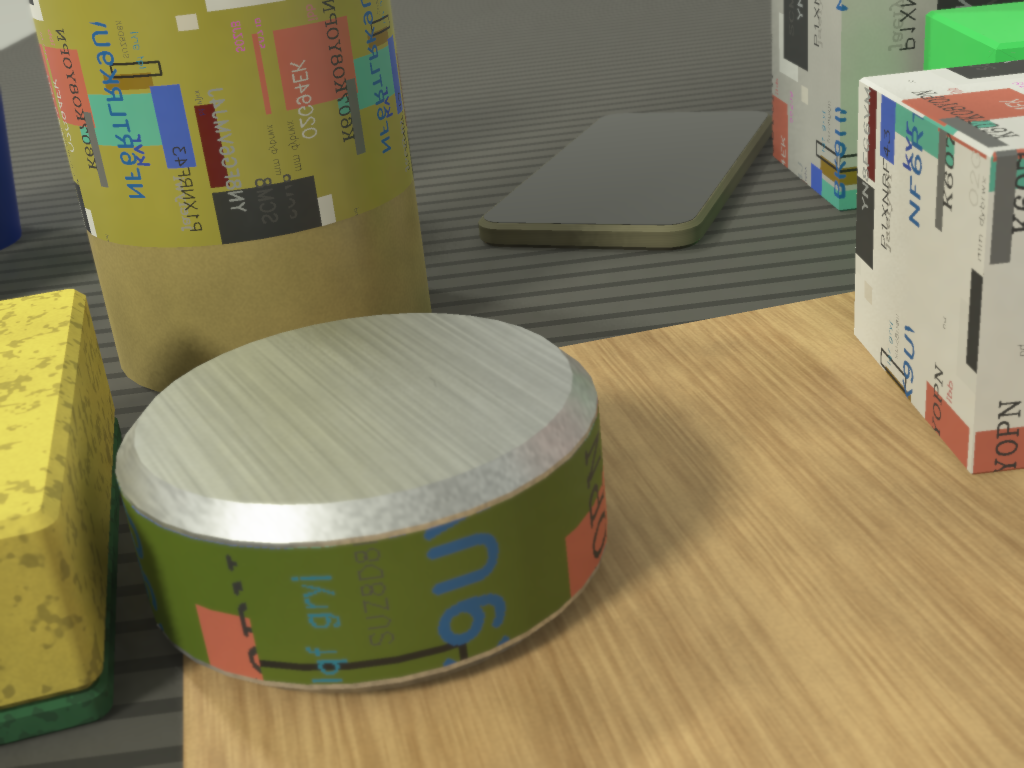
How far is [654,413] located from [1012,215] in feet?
0.30

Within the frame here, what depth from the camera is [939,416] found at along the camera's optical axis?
0.825ft

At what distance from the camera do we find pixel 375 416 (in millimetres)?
208

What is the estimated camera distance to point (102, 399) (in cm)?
27.0

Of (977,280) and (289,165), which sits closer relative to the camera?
(977,280)

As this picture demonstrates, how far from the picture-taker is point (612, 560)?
8.83 inches

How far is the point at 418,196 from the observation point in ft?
1.52

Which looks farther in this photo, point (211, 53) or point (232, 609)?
point (211, 53)

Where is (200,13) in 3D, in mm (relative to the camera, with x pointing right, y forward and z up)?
(-69, 271, 82)

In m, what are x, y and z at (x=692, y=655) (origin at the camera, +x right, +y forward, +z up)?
(0.029, 0.197, -0.044)

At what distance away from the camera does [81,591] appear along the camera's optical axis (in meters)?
0.19

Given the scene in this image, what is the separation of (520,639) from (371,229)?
0.465 ft

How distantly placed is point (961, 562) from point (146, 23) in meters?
0.20

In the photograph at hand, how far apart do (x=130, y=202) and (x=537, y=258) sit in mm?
135

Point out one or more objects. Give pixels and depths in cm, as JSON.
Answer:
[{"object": "phone", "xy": [632, 183], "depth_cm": 42.2}]

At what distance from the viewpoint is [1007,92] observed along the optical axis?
251mm

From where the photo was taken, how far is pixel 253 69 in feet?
0.92

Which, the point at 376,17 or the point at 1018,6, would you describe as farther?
the point at 1018,6
